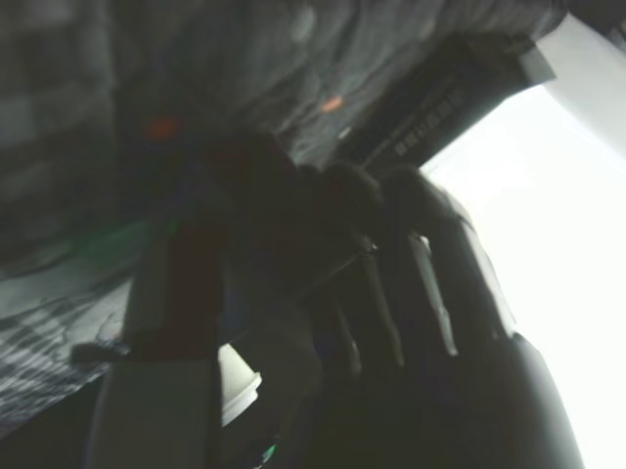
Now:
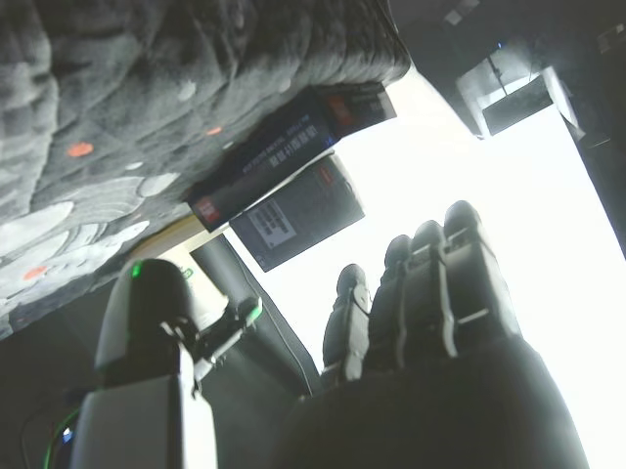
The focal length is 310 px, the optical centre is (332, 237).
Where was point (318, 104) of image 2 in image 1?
[467, 57]
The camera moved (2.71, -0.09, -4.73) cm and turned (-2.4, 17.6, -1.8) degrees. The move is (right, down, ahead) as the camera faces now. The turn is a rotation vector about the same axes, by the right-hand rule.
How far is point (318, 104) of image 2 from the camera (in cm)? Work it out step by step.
In image 1: (467, 57)
Lens distortion: too large to triangulate
Depth ≈ 18.3 cm
